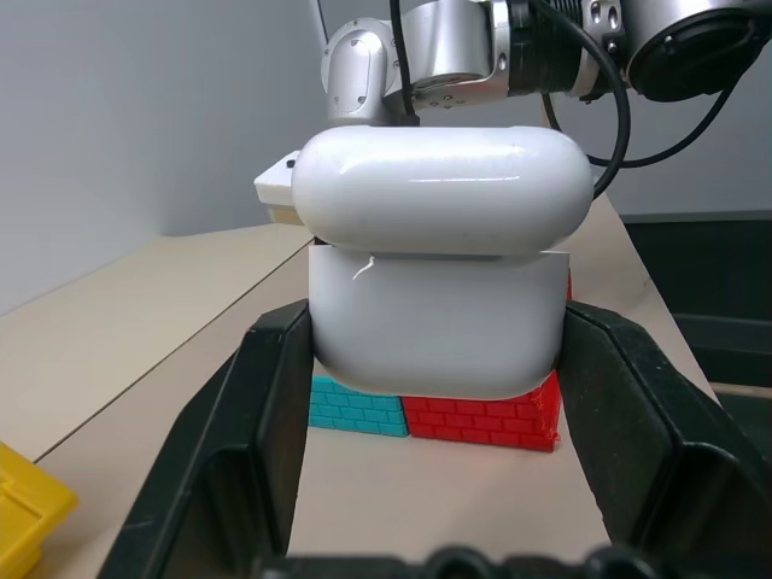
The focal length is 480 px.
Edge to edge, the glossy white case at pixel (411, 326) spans 27 millimetres.
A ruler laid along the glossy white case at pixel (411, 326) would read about 47 millimetres.
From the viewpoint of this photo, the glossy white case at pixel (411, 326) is 89 millimetres away.
